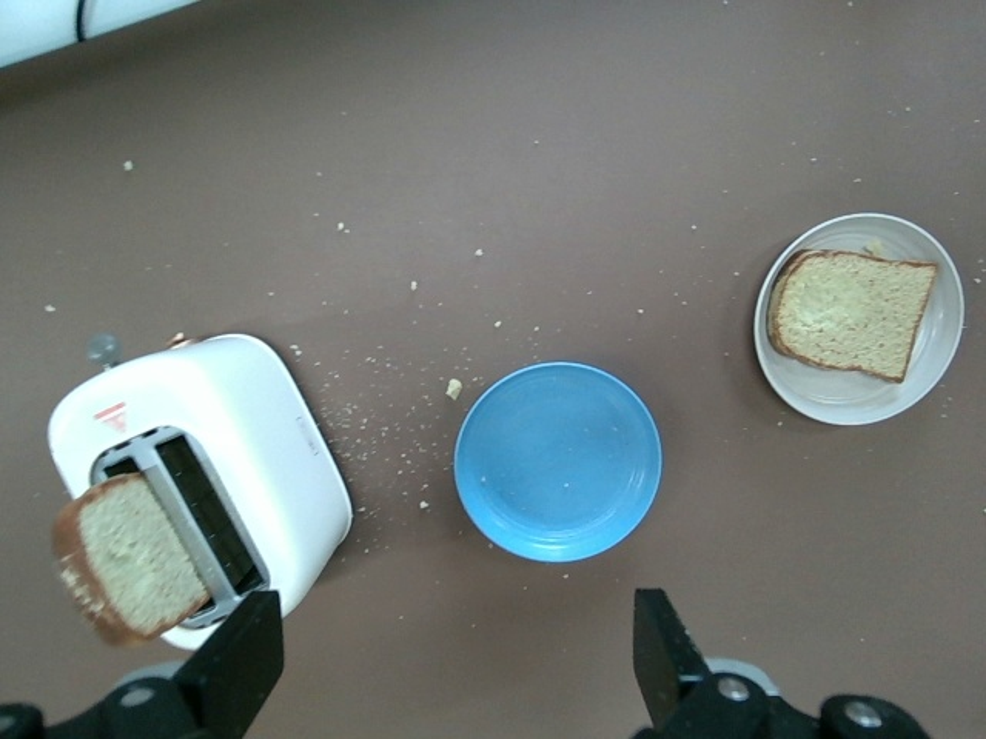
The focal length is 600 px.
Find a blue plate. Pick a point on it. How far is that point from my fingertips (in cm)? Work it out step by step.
Where the fingertips would meet: at (460, 601), depth ~ 16.4 cm
Blue plate: at (560, 458), depth ~ 58.4 cm
Ahead = object depth - fingertip depth = 58.4 - 16.4 = 42.0 cm
Right of the fingertips ~ 7.1 cm
Down from the fingertips ~ 1.8 cm
Straight-line distance = sqrt(ahead**2 + right**2 + down**2) = sqrt(42.0**2 + 7.1**2 + 1.8**2) = 42.6 cm
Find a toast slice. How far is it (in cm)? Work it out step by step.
Location: (848, 308)
Opposite edges: (773, 293), (919, 323)
Apparent span = sqrt((919 - 773)**2 + (323 - 293)**2) = 149 px
Real span ~ 13.9 cm
Depth = focal length * real span / apparent span = 600 * 13.9 / 149 = 56.0 cm
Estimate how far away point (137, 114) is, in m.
0.534
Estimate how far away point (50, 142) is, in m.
0.537
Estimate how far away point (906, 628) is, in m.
0.624
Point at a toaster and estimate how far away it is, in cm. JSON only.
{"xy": [207, 416], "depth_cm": 41.8}
